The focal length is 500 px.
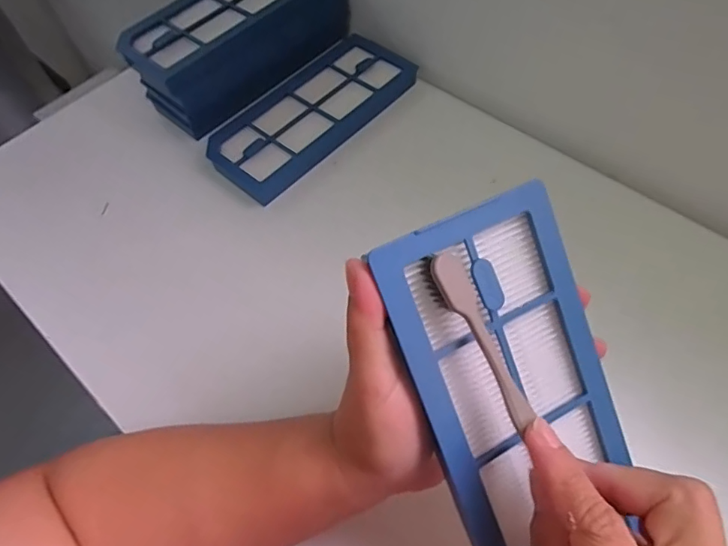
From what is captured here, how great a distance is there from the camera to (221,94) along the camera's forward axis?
0.45 meters

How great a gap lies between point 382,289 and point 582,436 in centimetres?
12.6

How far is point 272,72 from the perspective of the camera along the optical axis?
482 millimetres

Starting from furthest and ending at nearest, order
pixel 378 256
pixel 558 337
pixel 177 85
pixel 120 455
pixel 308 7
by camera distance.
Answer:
pixel 308 7 > pixel 177 85 > pixel 120 455 > pixel 558 337 > pixel 378 256

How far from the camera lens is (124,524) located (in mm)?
244

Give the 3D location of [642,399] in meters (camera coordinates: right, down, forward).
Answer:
(0.303, 0.138, 0.543)

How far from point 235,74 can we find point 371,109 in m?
0.13

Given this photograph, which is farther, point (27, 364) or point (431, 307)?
point (27, 364)

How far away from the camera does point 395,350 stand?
0.20m

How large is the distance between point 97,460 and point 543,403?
228mm

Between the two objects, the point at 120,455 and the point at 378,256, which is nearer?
the point at 378,256

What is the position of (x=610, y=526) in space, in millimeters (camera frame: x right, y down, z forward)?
(84, 87, 170)

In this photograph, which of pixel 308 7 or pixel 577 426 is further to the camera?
pixel 308 7

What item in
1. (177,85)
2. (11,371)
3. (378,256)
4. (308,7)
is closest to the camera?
(378,256)

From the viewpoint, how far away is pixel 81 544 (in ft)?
0.80

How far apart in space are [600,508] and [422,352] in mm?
83

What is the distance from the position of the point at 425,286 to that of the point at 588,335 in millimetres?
84

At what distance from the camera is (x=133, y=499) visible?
24.7 centimetres

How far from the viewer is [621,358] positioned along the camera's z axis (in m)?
0.56

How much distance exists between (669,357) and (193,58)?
1.800 feet

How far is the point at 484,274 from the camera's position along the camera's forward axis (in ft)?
0.68

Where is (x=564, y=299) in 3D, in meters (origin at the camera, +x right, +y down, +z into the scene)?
(0.090, 0.012, 0.224)

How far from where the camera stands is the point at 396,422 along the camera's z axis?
0.674 ft
